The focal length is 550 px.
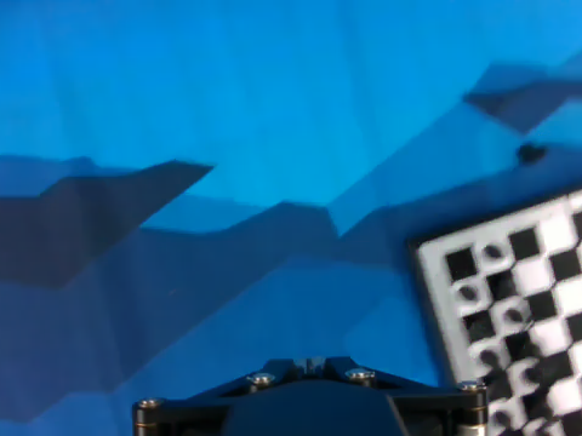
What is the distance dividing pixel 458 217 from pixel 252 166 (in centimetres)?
14.7

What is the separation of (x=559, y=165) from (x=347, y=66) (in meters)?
0.16

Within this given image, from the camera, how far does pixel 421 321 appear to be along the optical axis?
1.245 feet

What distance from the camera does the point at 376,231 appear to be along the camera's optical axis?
14.95 inches

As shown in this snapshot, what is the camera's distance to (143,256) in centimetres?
38.9

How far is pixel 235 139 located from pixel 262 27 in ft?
0.26

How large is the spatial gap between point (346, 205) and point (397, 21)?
0.436 feet

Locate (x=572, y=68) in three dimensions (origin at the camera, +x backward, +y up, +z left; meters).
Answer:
(-0.368, 0.102, -0.192)

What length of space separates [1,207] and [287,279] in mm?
204

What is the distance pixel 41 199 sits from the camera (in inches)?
15.28

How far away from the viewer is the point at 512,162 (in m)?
0.37

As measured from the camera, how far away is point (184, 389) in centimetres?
39.1

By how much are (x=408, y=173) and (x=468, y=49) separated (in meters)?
0.09

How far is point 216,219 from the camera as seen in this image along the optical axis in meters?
0.38

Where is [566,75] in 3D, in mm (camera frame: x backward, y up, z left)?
(-369, 97, -188)

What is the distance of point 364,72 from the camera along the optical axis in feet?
1.25

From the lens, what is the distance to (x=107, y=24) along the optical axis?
1.242 feet

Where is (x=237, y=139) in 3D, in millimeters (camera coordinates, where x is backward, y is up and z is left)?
(-381, 54, 37)
